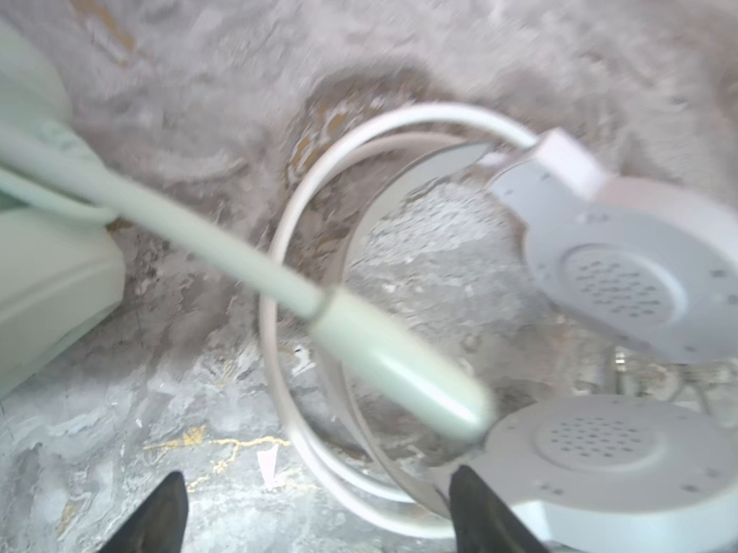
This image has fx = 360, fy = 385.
[request] From the camera's point of view, is the spot at x=291, y=532 or the spot at x=99, y=494 farther away?
[reply] the spot at x=291, y=532
[request] If I'm looking through this camera, how far away is the spot at x=542, y=418 in centimetres?
[reply] about 22.0 cm
[request] Can you tell how far the spot at x=566, y=523 is from the camera in centimetres?
[reply] about 15.9 cm
